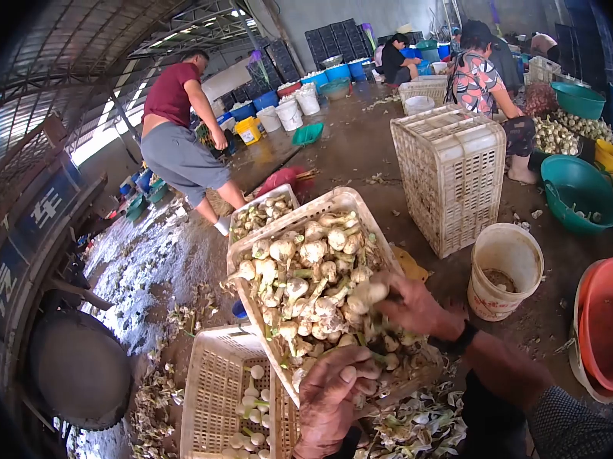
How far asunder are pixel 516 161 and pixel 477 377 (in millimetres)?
1263

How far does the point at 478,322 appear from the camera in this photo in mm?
638

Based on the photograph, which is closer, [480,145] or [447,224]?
[480,145]

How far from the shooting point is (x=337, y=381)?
0.219 metres

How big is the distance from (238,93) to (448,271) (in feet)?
27.204

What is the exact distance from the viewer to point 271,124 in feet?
12.861

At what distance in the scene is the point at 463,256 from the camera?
32.59 inches

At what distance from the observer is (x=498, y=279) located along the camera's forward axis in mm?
696

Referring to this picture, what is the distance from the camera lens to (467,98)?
0.814m

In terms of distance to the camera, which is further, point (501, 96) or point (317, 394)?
point (501, 96)

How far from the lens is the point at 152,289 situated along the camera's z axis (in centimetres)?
174.6

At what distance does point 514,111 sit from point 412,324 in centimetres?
125.4

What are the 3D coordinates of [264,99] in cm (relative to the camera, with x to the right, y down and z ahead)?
(-122.6, -368.7, 588.2)

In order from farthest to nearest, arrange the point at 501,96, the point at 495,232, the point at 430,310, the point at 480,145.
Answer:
1. the point at 501,96
2. the point at 495,232
3. the point at 480,145
4. the point at 430,310

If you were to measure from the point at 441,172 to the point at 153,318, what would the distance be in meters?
1.995

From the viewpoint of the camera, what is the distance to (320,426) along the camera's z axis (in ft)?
0.625

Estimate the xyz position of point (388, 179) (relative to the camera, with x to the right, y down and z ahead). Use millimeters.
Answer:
(539, -334, 1465)

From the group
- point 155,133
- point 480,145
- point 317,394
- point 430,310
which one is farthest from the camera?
point 155,133

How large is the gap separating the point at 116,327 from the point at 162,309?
95.4 cm

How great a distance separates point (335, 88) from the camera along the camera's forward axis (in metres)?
3.919

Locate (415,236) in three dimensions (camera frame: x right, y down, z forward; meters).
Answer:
(0.518, 0.030, 1.036)

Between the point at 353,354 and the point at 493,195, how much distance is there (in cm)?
82.1

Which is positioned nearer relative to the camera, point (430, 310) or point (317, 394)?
point (317, 394)
